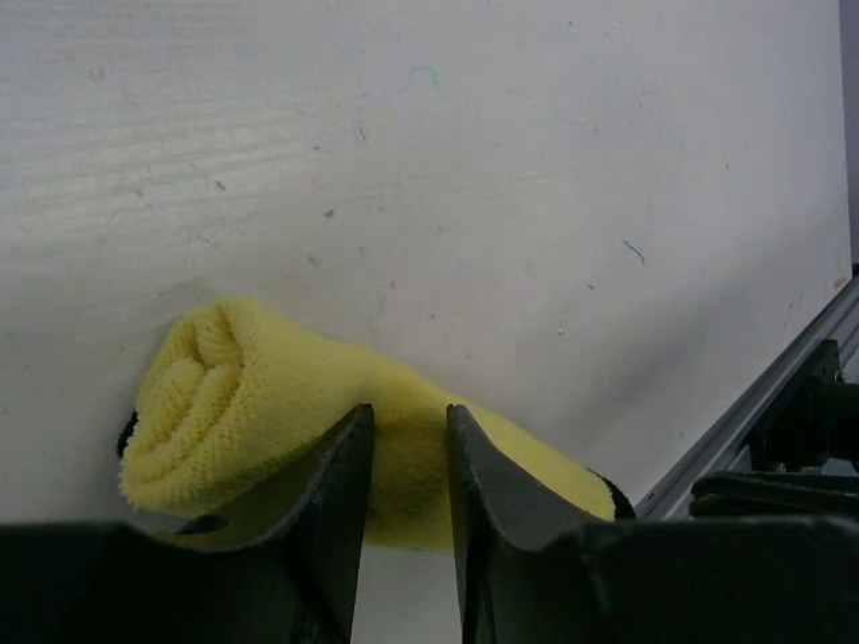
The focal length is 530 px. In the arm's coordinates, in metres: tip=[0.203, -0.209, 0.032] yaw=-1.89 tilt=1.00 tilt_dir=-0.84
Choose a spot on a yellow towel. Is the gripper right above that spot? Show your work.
Yellow towel: pixel (243, 388)
Where the gripper would land: (400, 410)
Error right in the picture: about -0.047 m
Error up in the picture: about 0.011 m
Picture right, in the arm's axes = (cos(yaw), sin(yaw)) = (cos(-1.89), sin(-1.89)) = (-0.314, -0.949)
Picture up, in the arm's axes = (-sin(yaw), cos(yaw)) = (0.949, -0.314)
Move = error right * picture right + error up * picture up = -0.047 * (-0.314, -0.949) + 0.011 * (0.949, -0.314) = (0.025, 0.041) m
New position = tip + move = (0.203, -0.209) + (0.025, 0.041) = (0.228, -0.168) m
Length of the move = sqrt(0.025^2 + 0.041^2) = 0.048 m
Lined up (within 0.02 m)? 0.048 >= 0.02, so no
